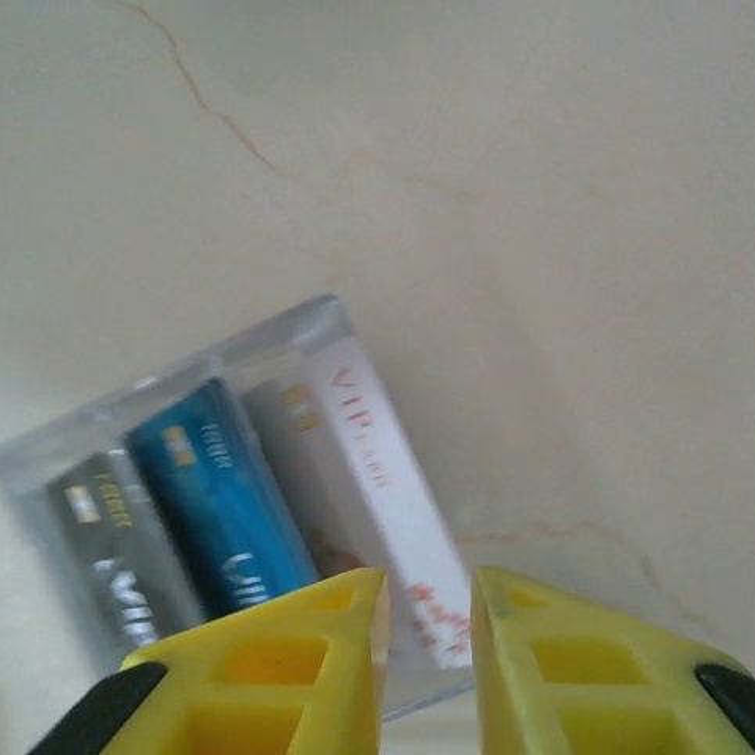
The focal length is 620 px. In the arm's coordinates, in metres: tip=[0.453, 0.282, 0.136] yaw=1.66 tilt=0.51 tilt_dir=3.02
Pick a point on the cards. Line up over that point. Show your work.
Cards: pixel (222, 504)
Where the gripper would land: (403, 523)
Error right in the image ≈ -0.046 m
Error up in the image ≈ 0.002 m
Image right, in the arm's axes = (cos(yaw), sin(yaw)) = (cos(1.66), sin(1.66)) = (-0.089, 0.996)
Image up, in the arm's axes = (-sin(yaw), cos(yaw)) = (-0.996, -0.089)
Move = error right × image right + error up × image up = -0.046 × (-0.089, 0.996) + 0.002 × (-0.996, -0.089) = (0.002, -0.046) m
New position = tip + move = (0.453, 0.282) + (0.002, -0.046) = (0.455, 0.236) m
Length of the move = √(0.002² + (-0.046)²) = 0.046 m
Lined up before moving (within 0.02 m)? 0.046 ≥ 0.02, so no
